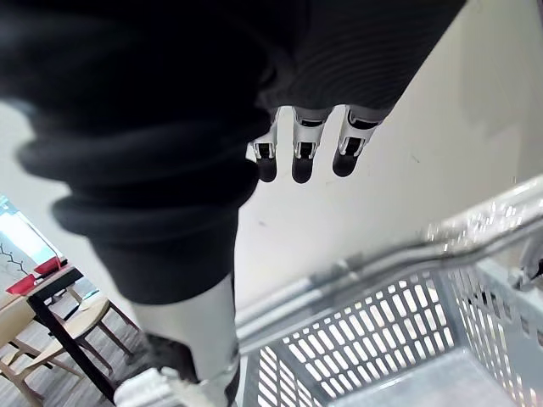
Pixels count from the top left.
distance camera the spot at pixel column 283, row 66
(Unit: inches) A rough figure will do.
Close to 3 in.
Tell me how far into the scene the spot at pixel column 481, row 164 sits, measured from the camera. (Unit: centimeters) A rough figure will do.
About 53 cm from the camera.
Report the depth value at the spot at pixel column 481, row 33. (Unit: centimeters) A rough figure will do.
The spot at pixel column 481, row 33 sits about 43 cm away.
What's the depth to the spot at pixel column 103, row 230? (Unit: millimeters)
About 63 mm.
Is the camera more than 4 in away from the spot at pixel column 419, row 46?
No.
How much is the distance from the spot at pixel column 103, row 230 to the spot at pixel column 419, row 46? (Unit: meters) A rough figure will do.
Close to 0.10 m.
